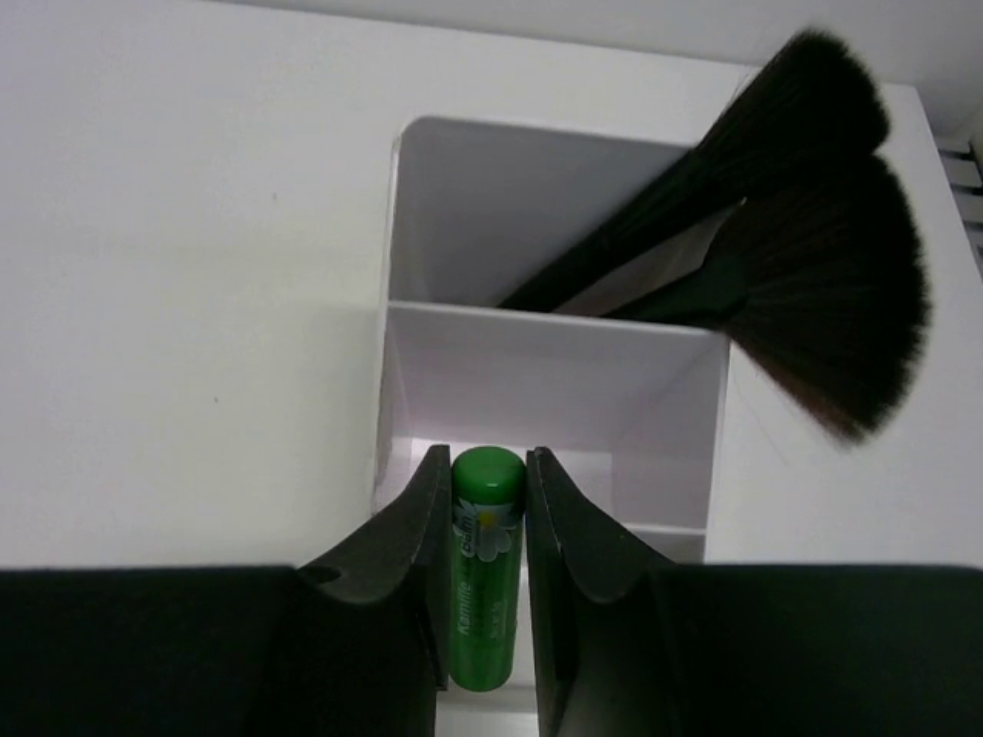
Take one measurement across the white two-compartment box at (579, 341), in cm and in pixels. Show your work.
Actual span ≈ 9.3 cm
Edge pixels: (388, 320), (727, 358)
Span in pixels = √((727 − 388)² + (358 − 320)²) = 341 px
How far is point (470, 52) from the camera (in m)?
0.363
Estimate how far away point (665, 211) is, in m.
0.174
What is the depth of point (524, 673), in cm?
23.0
